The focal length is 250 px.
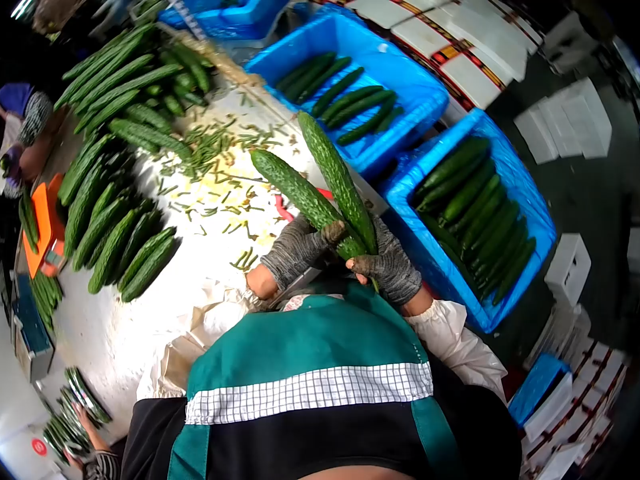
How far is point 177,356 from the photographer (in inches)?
9.43

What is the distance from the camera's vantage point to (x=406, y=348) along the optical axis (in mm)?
210

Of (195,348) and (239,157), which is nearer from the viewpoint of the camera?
(195,348)

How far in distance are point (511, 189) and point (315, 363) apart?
71.0 centimetres

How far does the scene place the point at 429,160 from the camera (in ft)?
1.561

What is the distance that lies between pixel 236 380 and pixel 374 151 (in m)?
0.504

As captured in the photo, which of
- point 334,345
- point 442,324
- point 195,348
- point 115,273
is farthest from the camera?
point 115,273

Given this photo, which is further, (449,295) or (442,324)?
(449,295)

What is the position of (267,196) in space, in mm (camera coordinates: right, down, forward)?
(-101, -84, 459)

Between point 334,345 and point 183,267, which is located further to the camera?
point 183,267

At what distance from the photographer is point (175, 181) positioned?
18.46 inches

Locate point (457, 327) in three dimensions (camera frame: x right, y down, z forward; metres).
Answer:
(0.200, 0.125, 0.299)

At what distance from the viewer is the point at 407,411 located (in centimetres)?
16.1

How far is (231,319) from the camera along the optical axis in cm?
28.0

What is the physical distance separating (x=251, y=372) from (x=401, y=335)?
14.9cm

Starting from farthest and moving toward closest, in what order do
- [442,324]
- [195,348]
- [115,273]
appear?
[115,273] > [442,324] > [195,348]

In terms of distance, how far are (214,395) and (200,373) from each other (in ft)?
0.126

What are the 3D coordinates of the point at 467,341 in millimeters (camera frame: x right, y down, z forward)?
(224, 151, 298)

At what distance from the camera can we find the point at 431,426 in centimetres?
14.2

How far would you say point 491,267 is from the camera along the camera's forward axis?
529 mm

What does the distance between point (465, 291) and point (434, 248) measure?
0.437ft

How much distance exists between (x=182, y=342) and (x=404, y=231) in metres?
0.461

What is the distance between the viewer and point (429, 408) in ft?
0.513
